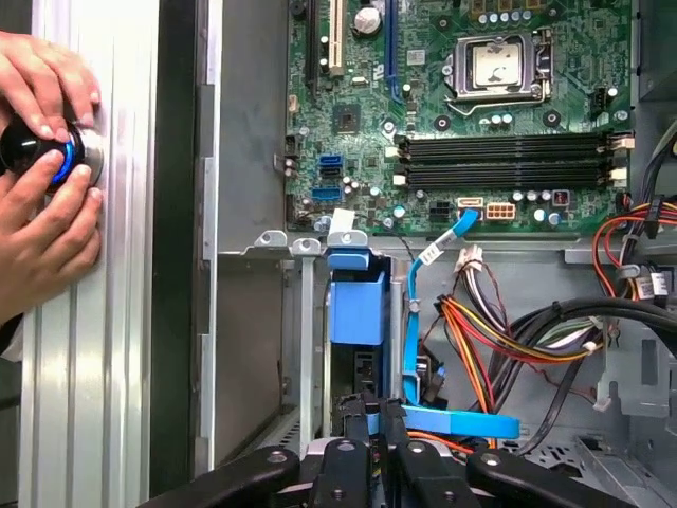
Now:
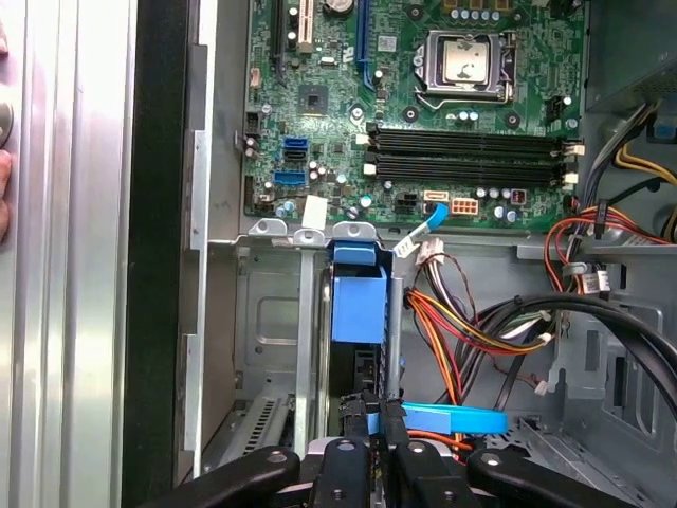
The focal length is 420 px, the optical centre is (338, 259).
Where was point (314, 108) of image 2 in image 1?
[348, 126]
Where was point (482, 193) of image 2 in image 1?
[519, 196]
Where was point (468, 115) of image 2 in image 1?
[501, 118]
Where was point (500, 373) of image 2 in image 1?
[553, 386]
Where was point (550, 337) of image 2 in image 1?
[595, 346]
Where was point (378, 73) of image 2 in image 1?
[406, 87]
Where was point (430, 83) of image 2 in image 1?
[459, 90]
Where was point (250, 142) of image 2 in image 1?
[288, 163]
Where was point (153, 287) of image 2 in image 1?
[172, 293]
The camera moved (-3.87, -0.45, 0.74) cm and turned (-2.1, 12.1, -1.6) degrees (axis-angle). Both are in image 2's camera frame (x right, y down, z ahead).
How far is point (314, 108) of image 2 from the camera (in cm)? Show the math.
Same point in image 1: (348, 126)
Lens distortion: small
Without the rotation = (348, 126) rotated by (2.1, -12.1, 1.6) degrees = (262, 106)
Parallax in x = 262 − 314 = -52 px
Pixels from centre = 262 − 338 = -76 px
Depth = (focal length × move right − pixels from centre × move ahead) / parallax = (420 × (-3.87) − (-76) × 0.74) / (-52) = (-1625.4 − (-56.24)) / (-52) = -1569.16 / (-52) = 30.2 cm
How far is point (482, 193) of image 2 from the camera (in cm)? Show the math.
Same point in image 1: (519, 196)
Lens distortion: small
Without the rotation = (519, 196) rotated by (2.1, -12.1, 1.6) degrees = (424, 188)
Parallax in x = 424 − 482 = -58 px
Pixels from centre = 424 − 338 = 86 px
Depth = (focal length × move right − pixels from centre × move ahead) / parallax = (420 × (-3.87) − 86 × 0.74) / (-58) = (-1625.4 − 63.64) / (-58) = -1689.04 / (-58) = 29.1 cm
